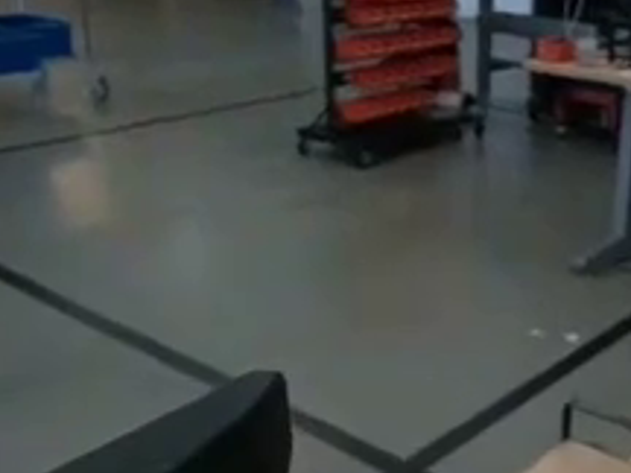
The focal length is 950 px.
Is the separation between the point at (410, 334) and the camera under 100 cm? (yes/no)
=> no
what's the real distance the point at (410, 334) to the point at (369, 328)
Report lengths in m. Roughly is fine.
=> 0.14 m
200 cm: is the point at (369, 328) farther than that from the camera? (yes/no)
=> yes
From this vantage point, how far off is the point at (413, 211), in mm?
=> 4350 mm
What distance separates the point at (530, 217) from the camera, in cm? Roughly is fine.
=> 423 cm
